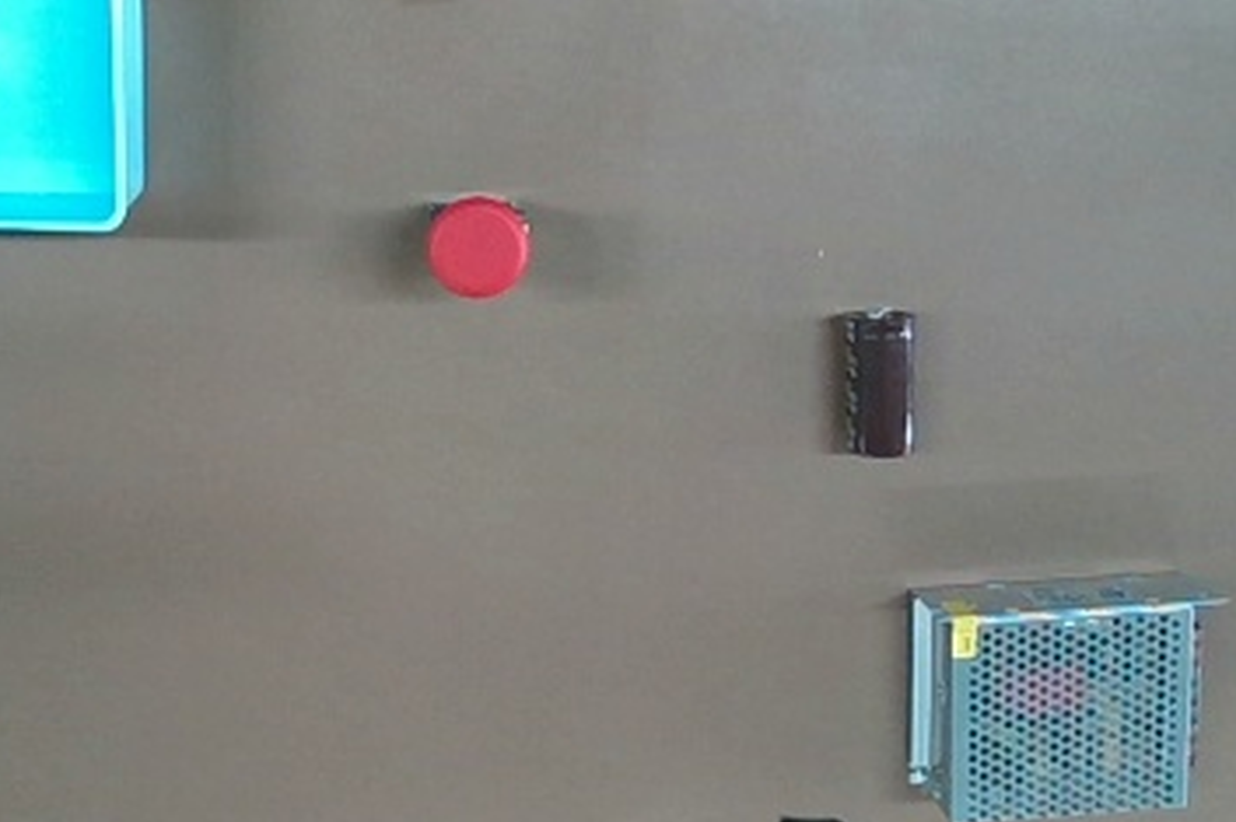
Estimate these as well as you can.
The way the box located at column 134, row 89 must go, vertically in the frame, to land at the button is down.
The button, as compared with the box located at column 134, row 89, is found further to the right in the image.
